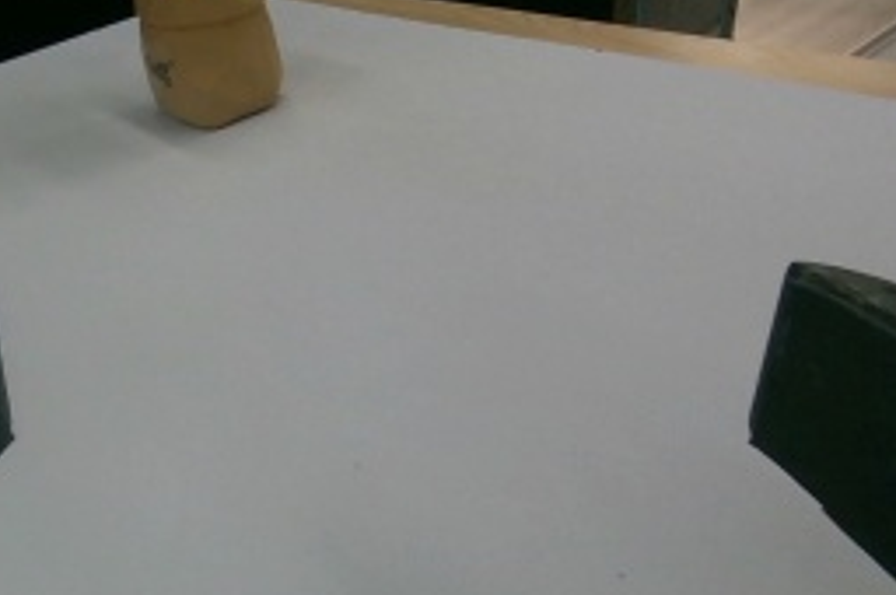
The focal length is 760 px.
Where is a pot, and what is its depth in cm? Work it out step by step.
Location: (208, 40)
Opposite edges: (145, 55), (271, 26)
Size in the image = √((271 − 145)² + (55 − 26)²) = 129 px
Actual size ≈ 7.1 cm
Depth = focal length × actual size ÷ size in the image = 760 × 7.1 ÷ 129 = 41.8 cm
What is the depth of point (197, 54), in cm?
40.1
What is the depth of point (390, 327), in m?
0.26
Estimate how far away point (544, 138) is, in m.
0.36
